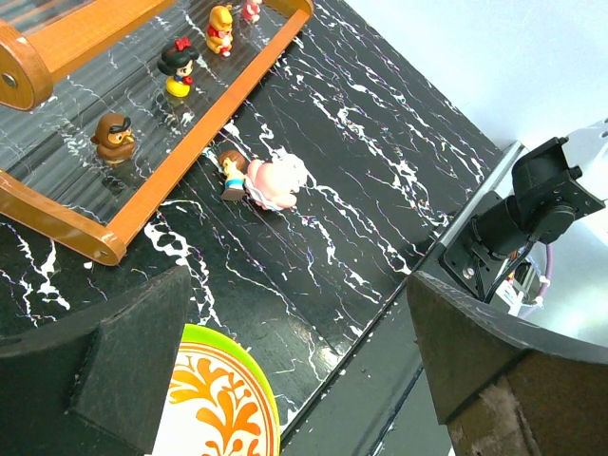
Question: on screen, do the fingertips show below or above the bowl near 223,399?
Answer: Above.

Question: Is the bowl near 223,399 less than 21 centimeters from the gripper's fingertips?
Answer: Yes.

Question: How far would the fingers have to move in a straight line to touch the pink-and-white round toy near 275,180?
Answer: 22.1 centimeters.

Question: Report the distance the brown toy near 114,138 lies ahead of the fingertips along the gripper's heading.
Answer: 15.4 centimeters.

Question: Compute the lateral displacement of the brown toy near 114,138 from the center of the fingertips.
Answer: 14.5 centimeters left.

